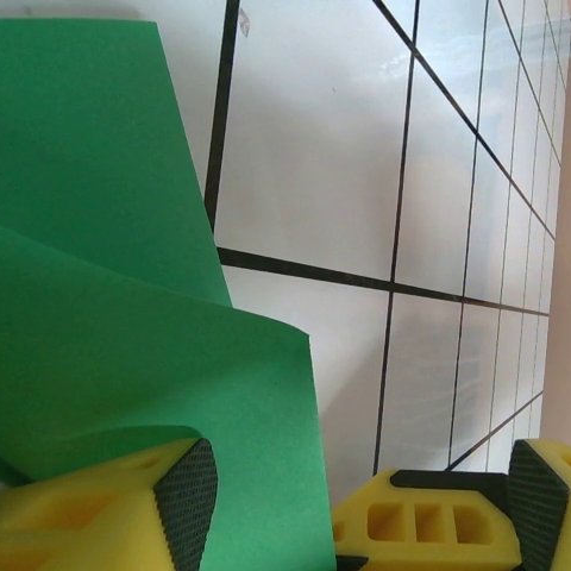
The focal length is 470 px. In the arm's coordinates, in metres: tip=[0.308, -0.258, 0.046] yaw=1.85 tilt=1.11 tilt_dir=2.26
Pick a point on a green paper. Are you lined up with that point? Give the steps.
Green paper: at (82, 297)
Going straight down, the gripper lands at: (307, 446)
Offset right in the picture ≈ -0.036 m
Offset up in the picture ≈ 0.034 m
Picture right, in the arm's axes = (cos(yaw), sin(yaw)) = (cos(1.85), sin(1.85)) = (-0.276, 0.961)
Picture up, in the arm's axes = (-sin(yaw), cos(yaw)) = (-0.961, -0.276)
Move = offset right · picture right + offset up · picture up = -0.036 · (-0.276, 0.961) + 0.034 · (-0.961, -0.276) = (-0.023, -0.044) m
Target = tip + move = (0.308, -0.258) + (-0.023, -0.044) = (0.285, -0.302) m
Distance to move = √((-0.023)² + (-0.044)²) = 0.050 m
Lined up (within 0.02 m)? 0.050 ≥ 0.02, so no
